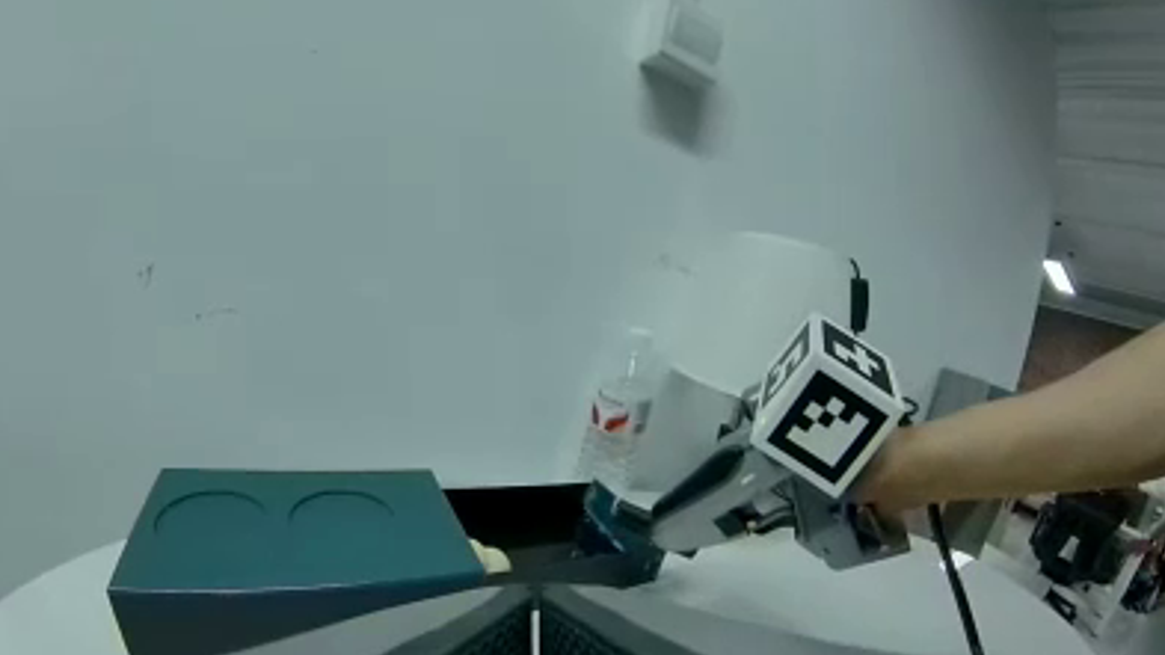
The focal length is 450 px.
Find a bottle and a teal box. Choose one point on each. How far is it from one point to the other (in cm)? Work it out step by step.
Bottle: at (621, 413), depth ~ 50.6 cm
Teal box: at (238, 561), depth ~ 24.6 cm
Offset across the image ~ 30.2 cm
Depth offset = 50.6 - 24.6 = 26.0 cm
Straight-line distance = sqrt(offset across the image**2 + depth offset**2) = sqrt(30.2**2 + 26.0**2) = 39.9 cm
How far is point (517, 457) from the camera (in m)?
0.547
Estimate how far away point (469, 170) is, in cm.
43.4
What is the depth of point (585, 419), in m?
0.566
